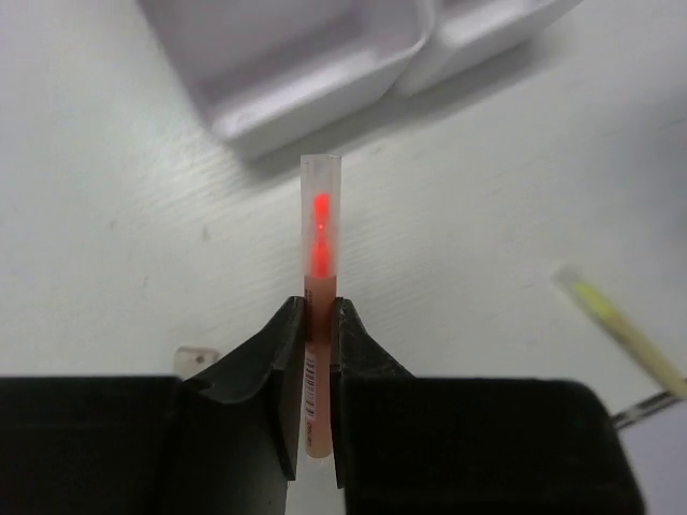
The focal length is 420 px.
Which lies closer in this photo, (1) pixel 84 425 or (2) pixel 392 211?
(1) pixel 84 425

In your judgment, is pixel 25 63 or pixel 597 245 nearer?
pixel 25 63

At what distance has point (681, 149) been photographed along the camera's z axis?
24.5cm

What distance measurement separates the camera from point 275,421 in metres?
0.07

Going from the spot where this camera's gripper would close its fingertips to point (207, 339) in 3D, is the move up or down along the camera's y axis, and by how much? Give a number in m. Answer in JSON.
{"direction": "down", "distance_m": 0.026}

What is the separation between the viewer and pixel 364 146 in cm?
22.6

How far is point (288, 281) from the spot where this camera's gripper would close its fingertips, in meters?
0.08

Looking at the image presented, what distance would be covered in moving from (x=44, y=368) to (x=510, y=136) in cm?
28.2

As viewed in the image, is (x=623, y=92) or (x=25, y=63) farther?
(x=623, y=92)

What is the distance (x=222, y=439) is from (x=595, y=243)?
0.854 ft

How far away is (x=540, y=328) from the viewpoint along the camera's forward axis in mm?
248

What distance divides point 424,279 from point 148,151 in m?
0.16

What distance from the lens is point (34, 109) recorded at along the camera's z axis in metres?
0.21

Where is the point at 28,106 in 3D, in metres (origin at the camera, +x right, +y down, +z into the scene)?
(-0.153, -0.077, 0.207)

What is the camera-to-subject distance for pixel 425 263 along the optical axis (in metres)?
0.24

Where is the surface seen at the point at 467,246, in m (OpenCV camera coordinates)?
(0.075, -0.009, 0.238)

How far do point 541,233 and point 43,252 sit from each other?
271mm

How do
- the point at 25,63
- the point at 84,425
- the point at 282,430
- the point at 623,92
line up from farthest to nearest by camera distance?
the point at 623,92, the point at 25,63, the point at 282,430, the point at 84,425

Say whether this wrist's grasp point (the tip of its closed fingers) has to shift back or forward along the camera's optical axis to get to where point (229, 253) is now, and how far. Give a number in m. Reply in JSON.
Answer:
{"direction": "forward", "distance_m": 0.075}

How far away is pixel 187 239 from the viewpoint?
0.22 m

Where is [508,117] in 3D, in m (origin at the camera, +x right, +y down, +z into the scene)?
(0.096, -0.080, 0.233)

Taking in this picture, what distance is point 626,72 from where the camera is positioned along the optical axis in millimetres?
237

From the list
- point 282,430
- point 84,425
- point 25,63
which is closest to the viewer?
point 84,425

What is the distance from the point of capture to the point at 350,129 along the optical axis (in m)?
0.23

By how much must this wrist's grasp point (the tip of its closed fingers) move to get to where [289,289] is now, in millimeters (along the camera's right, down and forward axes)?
(-20, -2, 81)

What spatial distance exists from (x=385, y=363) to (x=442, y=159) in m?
0.17

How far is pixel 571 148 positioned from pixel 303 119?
160mm
